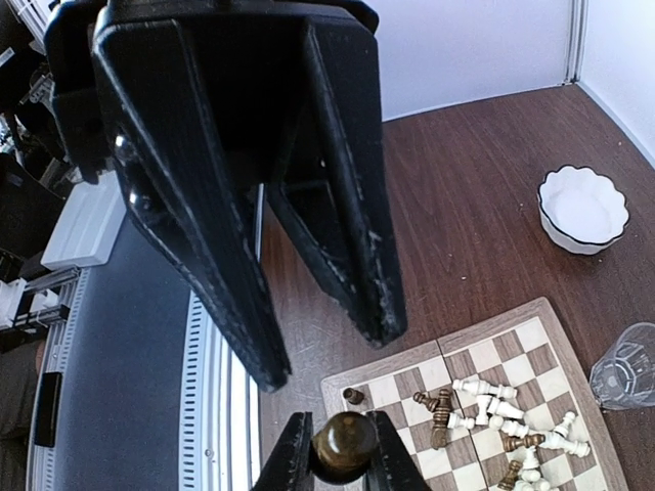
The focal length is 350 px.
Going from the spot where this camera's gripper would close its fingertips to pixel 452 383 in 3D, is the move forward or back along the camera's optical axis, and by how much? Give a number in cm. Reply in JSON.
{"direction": "forward", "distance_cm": 24.5}

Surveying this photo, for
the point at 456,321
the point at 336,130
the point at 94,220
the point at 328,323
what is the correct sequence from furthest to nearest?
the point at 94,220 > the point at 328,323 > the point at 456,321 > the point at 336,130

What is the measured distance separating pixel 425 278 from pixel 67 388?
27.16 inches

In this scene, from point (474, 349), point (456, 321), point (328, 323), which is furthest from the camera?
point (328, 323)

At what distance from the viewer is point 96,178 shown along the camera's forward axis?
102 millimetres

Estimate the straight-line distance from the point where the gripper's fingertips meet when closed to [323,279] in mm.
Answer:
45

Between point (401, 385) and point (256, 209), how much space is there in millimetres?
395

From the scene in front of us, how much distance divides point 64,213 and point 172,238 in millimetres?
998

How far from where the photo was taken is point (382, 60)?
578mm

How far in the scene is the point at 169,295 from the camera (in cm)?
55.5

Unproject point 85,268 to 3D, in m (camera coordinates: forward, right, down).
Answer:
(0.682, -0.588, 0.061)

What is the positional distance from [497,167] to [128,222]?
77.9 centimetres

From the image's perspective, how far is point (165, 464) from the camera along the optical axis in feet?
1.254

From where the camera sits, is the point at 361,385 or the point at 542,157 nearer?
the point at 361,385

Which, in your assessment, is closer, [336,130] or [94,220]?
[336,130]

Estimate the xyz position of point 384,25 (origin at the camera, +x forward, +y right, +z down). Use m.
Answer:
(0.524, 0.090, -0.382)

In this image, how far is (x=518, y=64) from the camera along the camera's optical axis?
0.590 metres

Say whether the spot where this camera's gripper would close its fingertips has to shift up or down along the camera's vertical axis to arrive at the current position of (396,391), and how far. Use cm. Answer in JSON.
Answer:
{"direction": "down", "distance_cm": 10.7}

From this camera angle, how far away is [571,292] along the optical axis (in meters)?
0.367

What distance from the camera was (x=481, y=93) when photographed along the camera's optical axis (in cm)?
64.0

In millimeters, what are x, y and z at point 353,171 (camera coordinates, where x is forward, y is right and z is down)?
(71, 4, -15)

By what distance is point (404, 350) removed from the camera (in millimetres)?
399

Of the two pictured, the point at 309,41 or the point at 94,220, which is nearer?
the point at 309,41

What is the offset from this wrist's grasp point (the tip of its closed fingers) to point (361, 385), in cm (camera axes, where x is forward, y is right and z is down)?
(27.5, 3.1, 10.5)

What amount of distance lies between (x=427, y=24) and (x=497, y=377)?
57.6 centimetres

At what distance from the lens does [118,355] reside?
512mm

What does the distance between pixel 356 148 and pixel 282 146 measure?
0.131 ft
